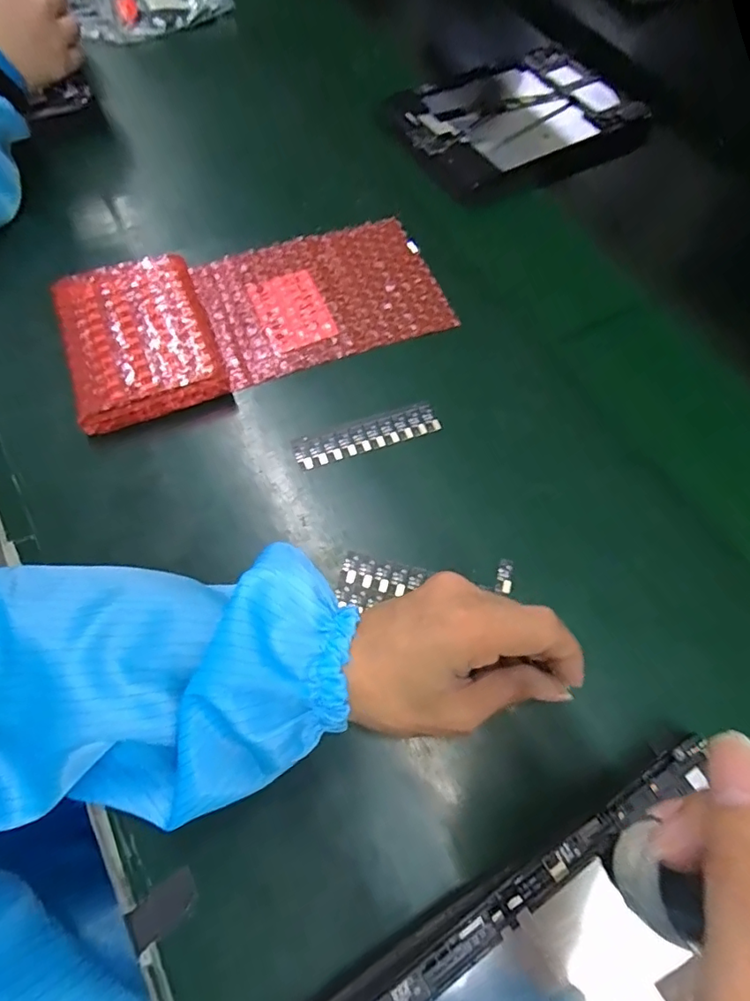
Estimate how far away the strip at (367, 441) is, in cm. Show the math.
Opposite edges: (295, 458), (436, 415)
True size ~ 10.0 cm
Size in pixels = sqrt((436 - 295)**2 + (458 - 415)**2) = 147 px
Focal length ~ 530 px
Depth = focal length * true size / size in pixels = 530 * 10.0 / 147 = 36.1 cm
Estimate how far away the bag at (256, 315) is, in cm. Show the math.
Opposite edges: (65, 359), (421, 253)
True size ~ 27.3 cm
Size in pixels = sqrt((421 - 65)**2 + (359 - 253)**2) = 371 px
Depth = focal length * true size / size in pixels = 530 * 27.3 / 371 = 39.0 cm
